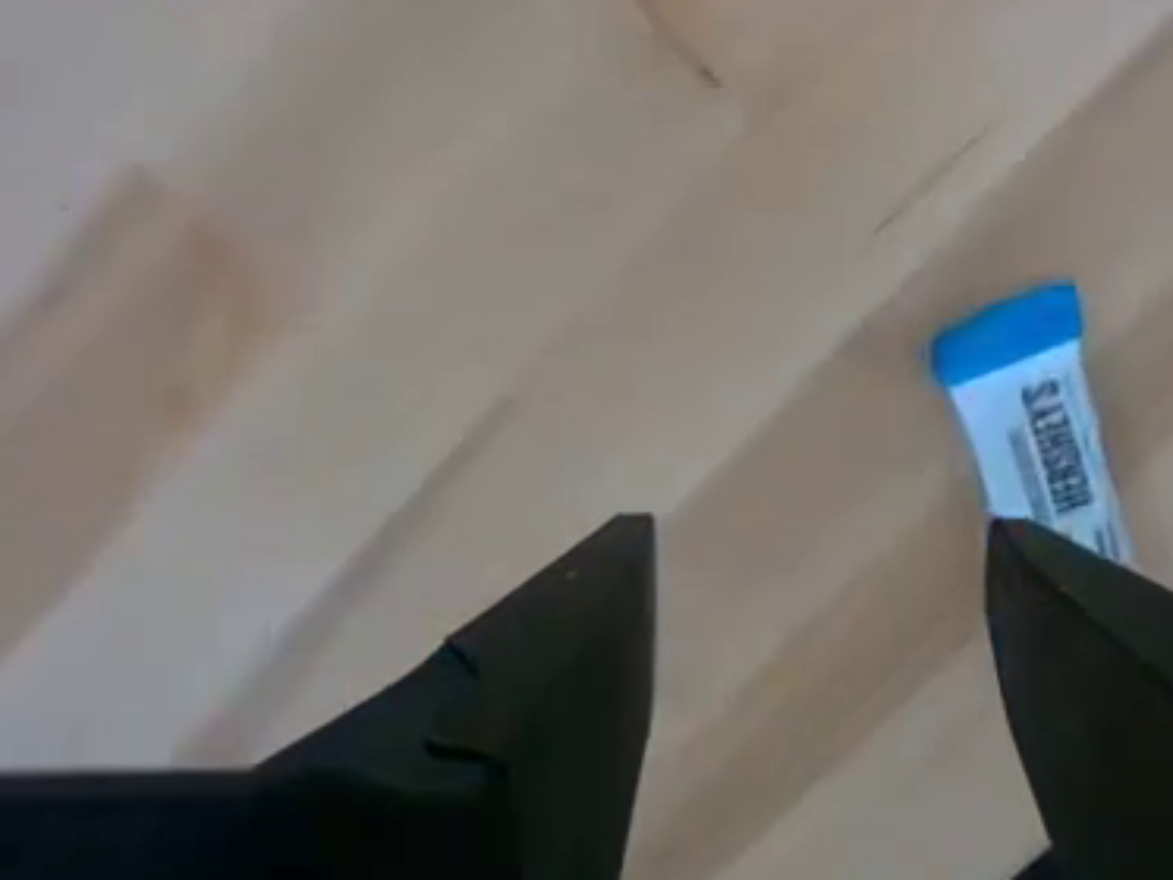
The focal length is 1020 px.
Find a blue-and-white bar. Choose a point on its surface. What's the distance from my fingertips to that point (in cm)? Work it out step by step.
Where the fingertips would meet: pixel (827, 561), depth ≈ 11.0 cm
Blue-and-white bar: pixel (1039, 422), depth ≈ 22.3 cm
Forward = object depth − fingertip depth = 22.3 − 11.0 = 11.3 cm
Right of the fingertips ≈ 5.7 cm
Down from the fingertips ≈ -1.1 cm
Distance = √(forward² + right² + down²) = √(11.3² + 5.7² + (-1.1)²) = 12.7 cm
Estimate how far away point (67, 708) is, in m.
0.24
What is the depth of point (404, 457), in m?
0.23
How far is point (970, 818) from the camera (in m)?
0.27
